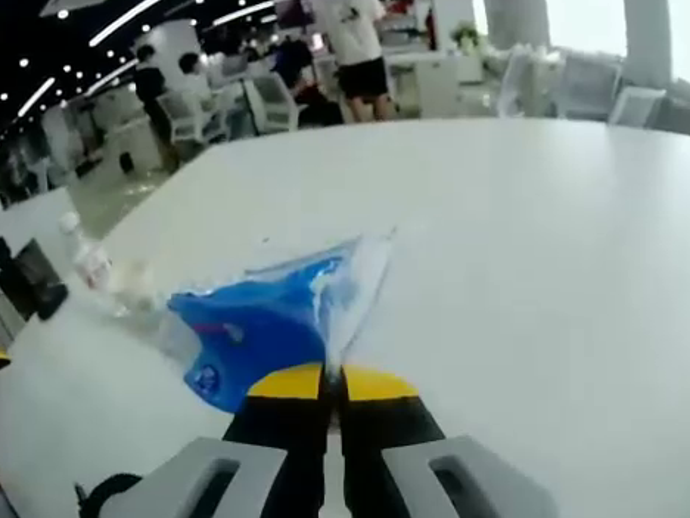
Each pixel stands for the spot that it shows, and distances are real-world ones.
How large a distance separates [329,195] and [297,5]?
288.9 cm

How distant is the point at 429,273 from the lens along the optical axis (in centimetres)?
36.9

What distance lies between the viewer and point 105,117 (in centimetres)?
366.3

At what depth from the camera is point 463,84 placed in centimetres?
246.4

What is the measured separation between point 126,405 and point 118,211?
359.4cm

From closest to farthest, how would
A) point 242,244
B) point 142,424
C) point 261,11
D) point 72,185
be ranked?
point 142,424 < point 242,244 < point 72,185 < point 261,11

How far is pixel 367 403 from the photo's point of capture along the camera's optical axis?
8.9 cm

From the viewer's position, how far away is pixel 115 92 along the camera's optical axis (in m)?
3.54

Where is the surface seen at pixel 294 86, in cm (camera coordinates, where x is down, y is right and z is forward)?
(-133.9, -38.9, 215.0)

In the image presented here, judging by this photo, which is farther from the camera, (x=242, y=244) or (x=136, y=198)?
(x=136, y=198)

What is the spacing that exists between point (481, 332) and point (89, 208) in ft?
15.51

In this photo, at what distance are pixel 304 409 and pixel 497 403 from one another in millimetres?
222

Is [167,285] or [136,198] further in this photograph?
[136,198]

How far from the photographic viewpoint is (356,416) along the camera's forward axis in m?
0.08

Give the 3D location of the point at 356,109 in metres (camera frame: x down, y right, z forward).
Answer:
(-1.245, 0.103, 2.416)

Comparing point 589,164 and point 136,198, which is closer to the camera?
point 589,164

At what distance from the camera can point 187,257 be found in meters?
0.48

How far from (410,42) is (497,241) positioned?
555.9cm

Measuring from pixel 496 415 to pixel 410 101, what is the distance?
9.829 feet

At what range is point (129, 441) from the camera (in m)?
0.23

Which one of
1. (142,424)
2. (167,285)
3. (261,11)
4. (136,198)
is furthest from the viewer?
(261,11)

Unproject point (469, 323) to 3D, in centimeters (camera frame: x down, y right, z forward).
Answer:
(6.9, 12.9, 30.3)

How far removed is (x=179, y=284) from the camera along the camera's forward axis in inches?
17.01
